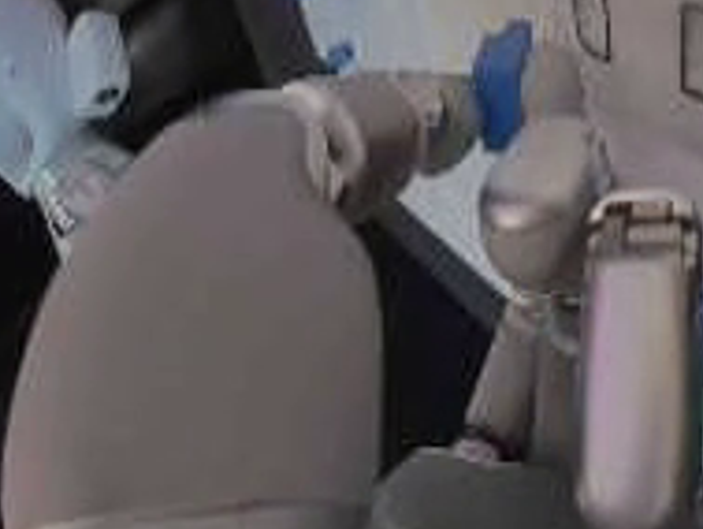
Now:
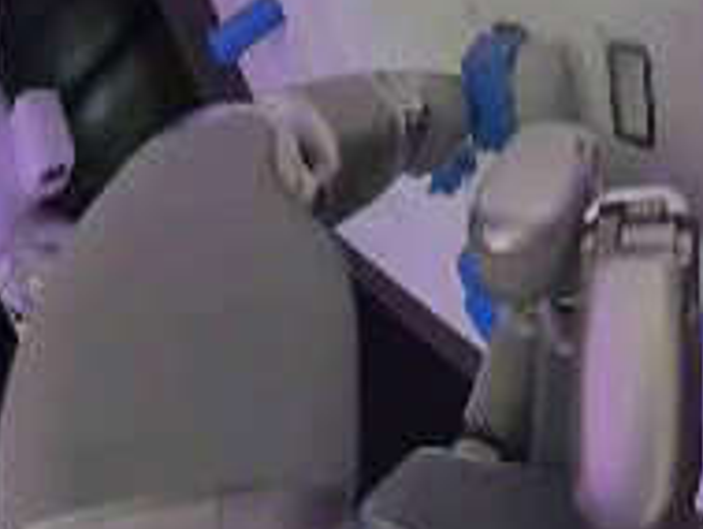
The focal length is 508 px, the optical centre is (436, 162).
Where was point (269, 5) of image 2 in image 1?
out of view
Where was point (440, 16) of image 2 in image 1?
out of view
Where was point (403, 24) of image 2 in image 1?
out of view
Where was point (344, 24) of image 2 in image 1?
out of view
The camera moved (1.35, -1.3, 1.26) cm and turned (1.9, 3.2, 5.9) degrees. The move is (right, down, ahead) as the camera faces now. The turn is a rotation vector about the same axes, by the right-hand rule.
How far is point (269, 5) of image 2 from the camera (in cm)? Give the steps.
In image 1: out of view, so can't triangulate
Depth ~ 23.3 cm
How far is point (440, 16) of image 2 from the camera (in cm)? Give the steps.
In image 1: out of view, so can't triangulate
Depth ~ 16.1 cm
